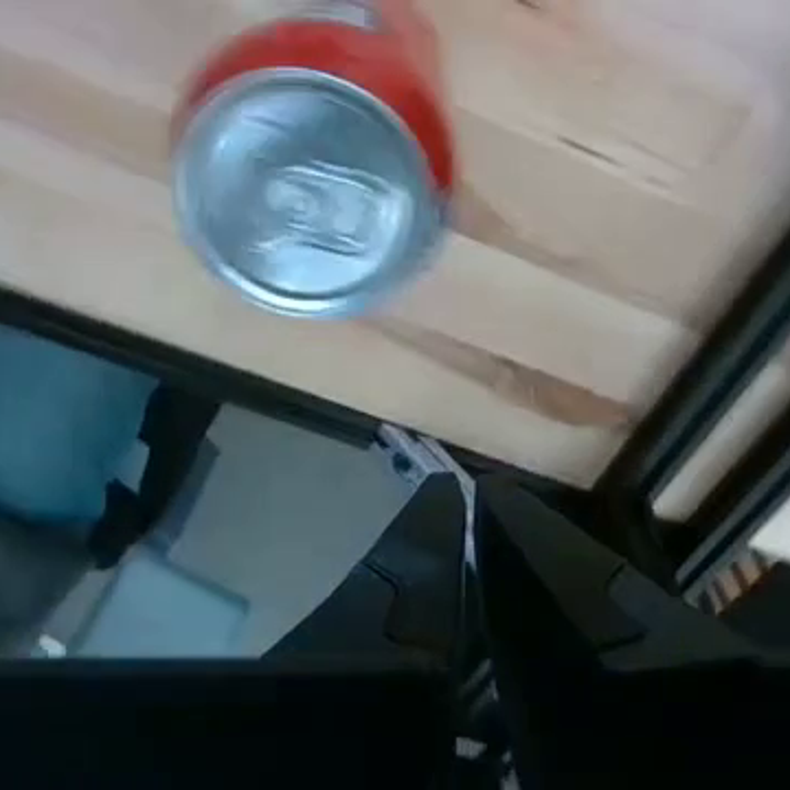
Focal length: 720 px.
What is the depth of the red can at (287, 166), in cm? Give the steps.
Physical size ≈ 5.9 cm
Edge pixels: (176, 184), (451, 140)
Apparent size = sqrt((451 - 176)^2 + (184 - 140)^2) = 278 px
Depth = focal length * physical size / apparent size = 720 * 5.9 / 278 = 15.3 cm
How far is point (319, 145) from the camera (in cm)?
14.4
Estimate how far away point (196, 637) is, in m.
0.539
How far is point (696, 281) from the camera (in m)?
0.283
